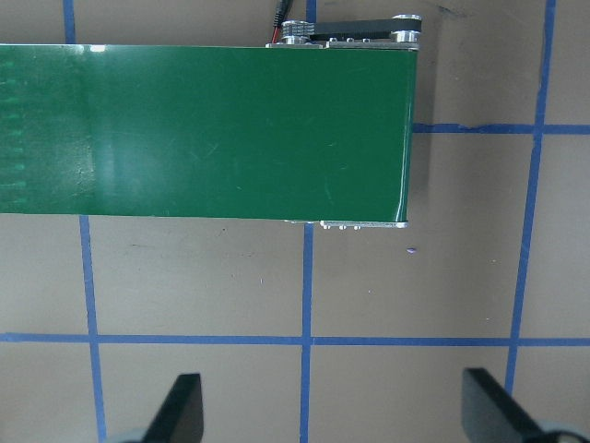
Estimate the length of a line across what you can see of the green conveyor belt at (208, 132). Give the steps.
Real size ≈ 14.7 cm
Edge pixels: (208, 47), (208, 216)
Apparent size = 216 - 47 = 169 px
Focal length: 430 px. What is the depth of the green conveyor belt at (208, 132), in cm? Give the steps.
Distance = focal length * real size / apparent size = 430 * 14.7 / 169 = 37.4 cm
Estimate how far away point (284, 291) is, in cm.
48.0
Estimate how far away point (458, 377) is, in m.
0.50
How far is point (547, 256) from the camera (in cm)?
47.2
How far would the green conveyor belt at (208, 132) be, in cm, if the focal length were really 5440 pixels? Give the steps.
Distance = focal length * real size / apparent size = 5440 * 14.7 / 169 = 473.2 cm
